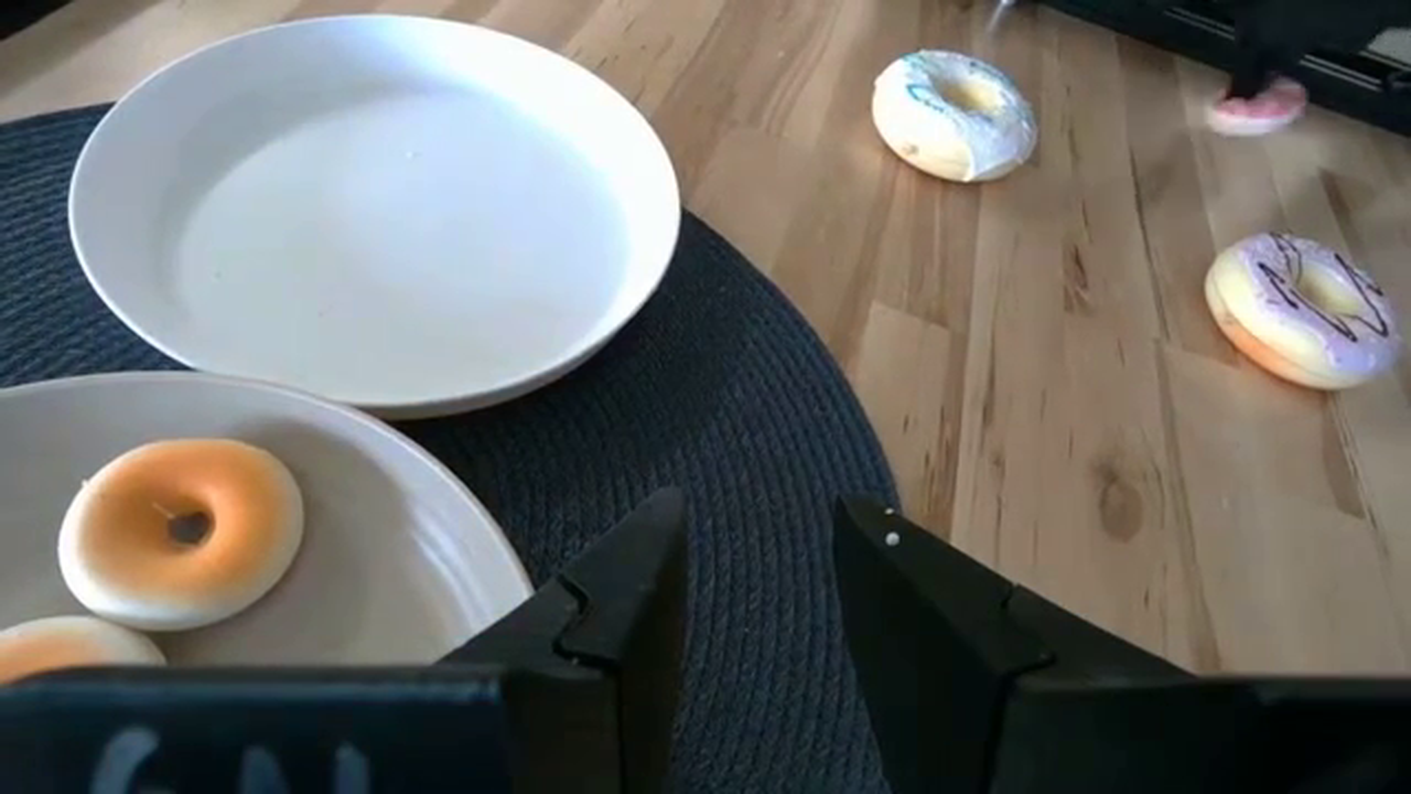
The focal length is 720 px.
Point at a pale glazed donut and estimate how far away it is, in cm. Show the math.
Position in the image: (159, 583)
Edge pixels: (181, 440), (181, 627)
Size in the image = 627 - 440 = 187 px
Physical size: about 4.6 cm
Depth = focal length * physical size / size in the image = 720 * 4.6 / 187 = 17.7 cm
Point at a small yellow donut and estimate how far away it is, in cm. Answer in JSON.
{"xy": [51, 642], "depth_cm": 15.2}
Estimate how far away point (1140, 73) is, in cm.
47.2
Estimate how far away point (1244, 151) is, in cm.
44.4
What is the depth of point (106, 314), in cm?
22.3
